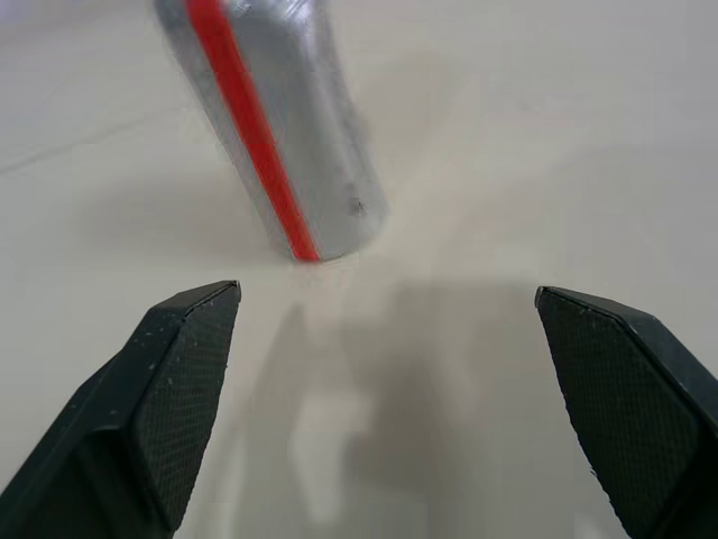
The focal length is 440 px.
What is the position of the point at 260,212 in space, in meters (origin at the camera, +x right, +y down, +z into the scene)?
(-0.035, -0.021, 0.156)

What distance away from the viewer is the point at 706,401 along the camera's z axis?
59 millimetres

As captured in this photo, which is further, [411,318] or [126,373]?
[411,318]

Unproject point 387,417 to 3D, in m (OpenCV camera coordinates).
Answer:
(0.008, 0.042, 0.127)

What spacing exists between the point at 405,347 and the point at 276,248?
6.8 cm

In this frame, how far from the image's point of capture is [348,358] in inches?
5.58

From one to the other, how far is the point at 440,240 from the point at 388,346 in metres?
0.043

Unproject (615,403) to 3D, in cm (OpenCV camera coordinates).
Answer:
(4.3, 2.2, 7.3)

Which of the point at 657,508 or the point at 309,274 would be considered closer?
the point at 657,508

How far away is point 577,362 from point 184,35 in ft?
0.383

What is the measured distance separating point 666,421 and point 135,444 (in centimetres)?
7.3

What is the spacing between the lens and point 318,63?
0.395 ft

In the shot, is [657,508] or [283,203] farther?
[283,203]

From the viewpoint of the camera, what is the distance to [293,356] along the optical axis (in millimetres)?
146

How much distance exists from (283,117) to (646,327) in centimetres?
10.1

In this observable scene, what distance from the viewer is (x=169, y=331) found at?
0.231ft

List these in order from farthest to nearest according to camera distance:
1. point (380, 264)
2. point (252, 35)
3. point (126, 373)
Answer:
point (380, 264) > point (252, 35) > point (126, 373)

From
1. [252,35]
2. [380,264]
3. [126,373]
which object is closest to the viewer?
[126,373]

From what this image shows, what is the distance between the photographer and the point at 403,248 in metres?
0.160

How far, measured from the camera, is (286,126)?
0.416 ft

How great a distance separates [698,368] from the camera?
6.4 centimetres

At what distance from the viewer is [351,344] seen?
0.145 meters

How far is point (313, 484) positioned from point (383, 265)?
2.92 inches
